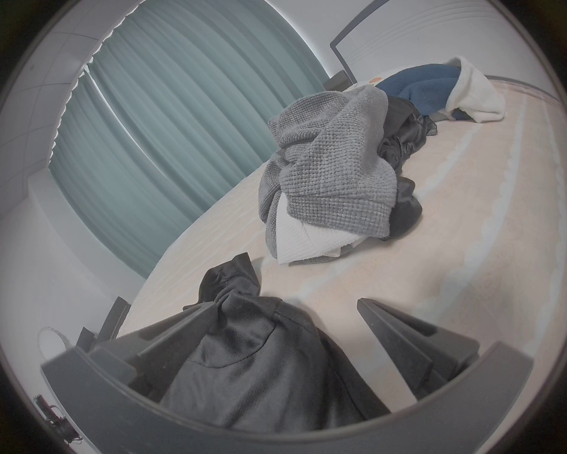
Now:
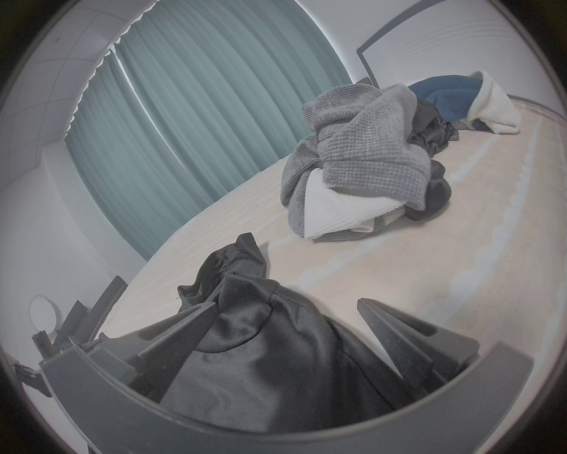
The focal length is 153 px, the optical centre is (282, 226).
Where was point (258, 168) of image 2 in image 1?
[244, 173]
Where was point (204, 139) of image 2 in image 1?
[186, 151]
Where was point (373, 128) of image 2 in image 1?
[328, 157]
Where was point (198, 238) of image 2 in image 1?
[190, 256]
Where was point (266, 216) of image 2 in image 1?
[249, 233]
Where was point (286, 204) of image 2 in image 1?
[265, 221]
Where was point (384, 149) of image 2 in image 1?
[338, 184]
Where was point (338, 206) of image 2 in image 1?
[303, 236]
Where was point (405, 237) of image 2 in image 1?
[372, 261]
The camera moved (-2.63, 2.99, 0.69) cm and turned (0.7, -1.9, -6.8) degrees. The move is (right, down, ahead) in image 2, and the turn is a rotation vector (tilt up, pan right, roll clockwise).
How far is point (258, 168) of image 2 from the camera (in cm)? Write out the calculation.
Match in image 1: (244, 173)
Lens distortion: small
With the camera's turn undone = (244, 173) rotated by (-0.7, 1.9, 6.8) degrees = (256, 172)
Shift in y = 172 - 168 = 4 px, too small to triangulate
Depth ≈ 131.2 cm
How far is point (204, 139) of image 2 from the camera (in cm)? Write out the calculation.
Match in image 1: (186, 151)
Lens distortion: too large to triangulate
Depth ≈ 114.8 cm
